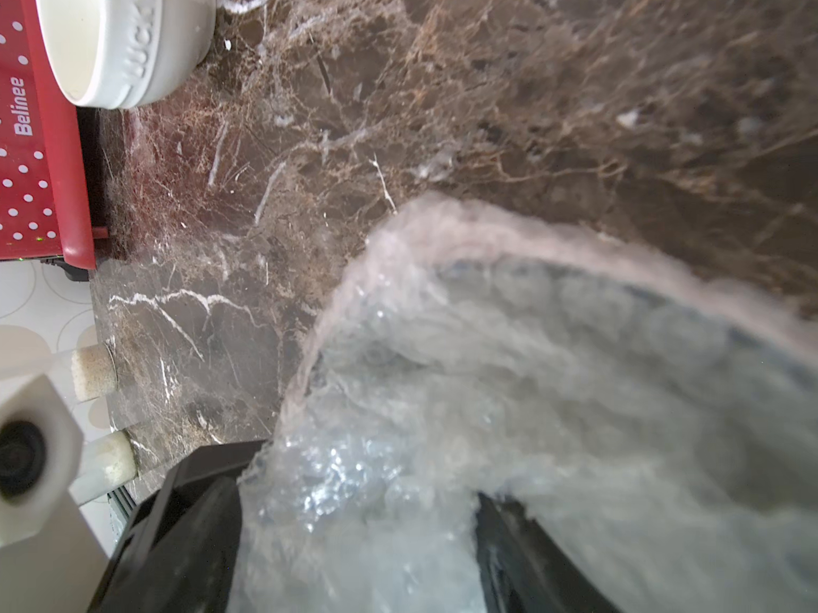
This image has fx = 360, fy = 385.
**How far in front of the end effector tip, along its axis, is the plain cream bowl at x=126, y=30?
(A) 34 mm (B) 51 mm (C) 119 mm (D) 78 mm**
C

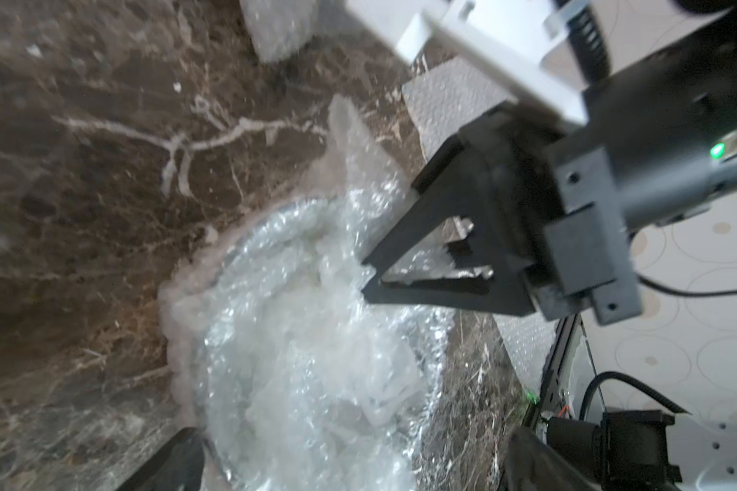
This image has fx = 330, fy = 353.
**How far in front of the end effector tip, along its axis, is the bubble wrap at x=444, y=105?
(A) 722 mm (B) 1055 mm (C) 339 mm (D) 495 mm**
C

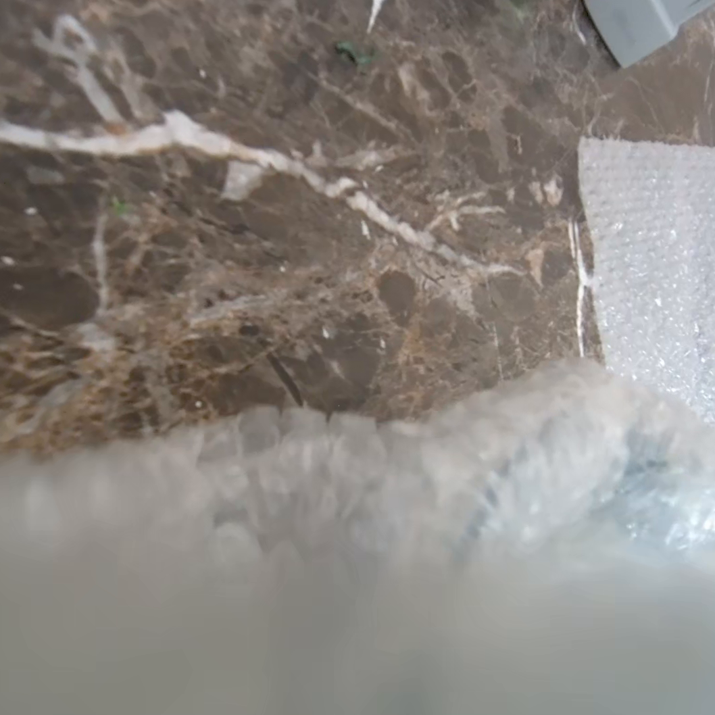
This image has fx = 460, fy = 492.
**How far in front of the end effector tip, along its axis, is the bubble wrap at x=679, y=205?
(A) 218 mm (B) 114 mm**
A

